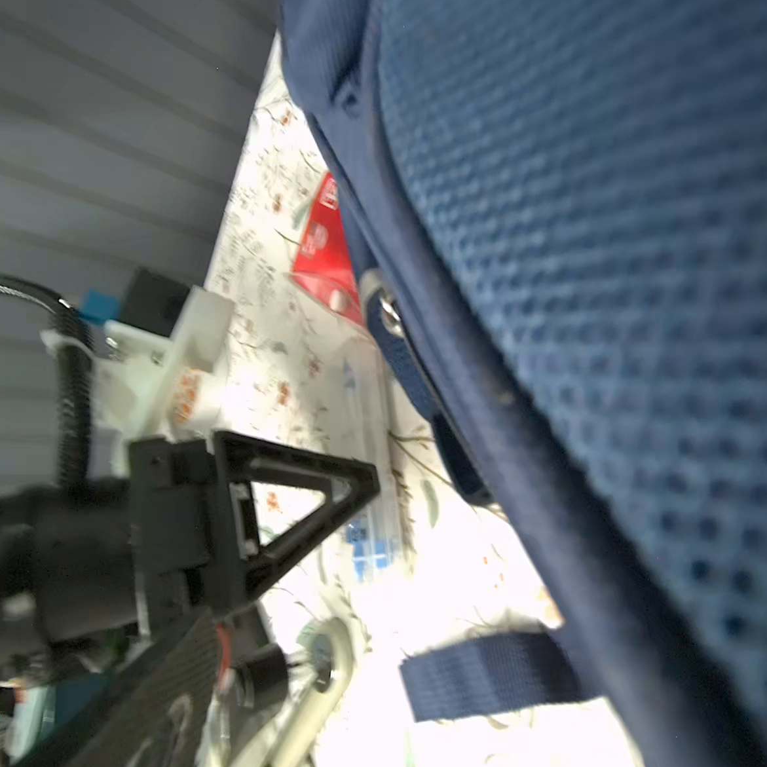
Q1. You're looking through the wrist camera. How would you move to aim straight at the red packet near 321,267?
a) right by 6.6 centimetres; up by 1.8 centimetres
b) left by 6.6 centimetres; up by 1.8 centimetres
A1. b)

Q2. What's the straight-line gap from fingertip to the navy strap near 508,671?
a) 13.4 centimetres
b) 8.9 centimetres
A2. b)

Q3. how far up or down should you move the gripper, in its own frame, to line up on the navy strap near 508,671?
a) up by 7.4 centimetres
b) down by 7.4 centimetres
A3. b)

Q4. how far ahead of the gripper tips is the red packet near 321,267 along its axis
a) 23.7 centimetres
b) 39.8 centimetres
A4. a)

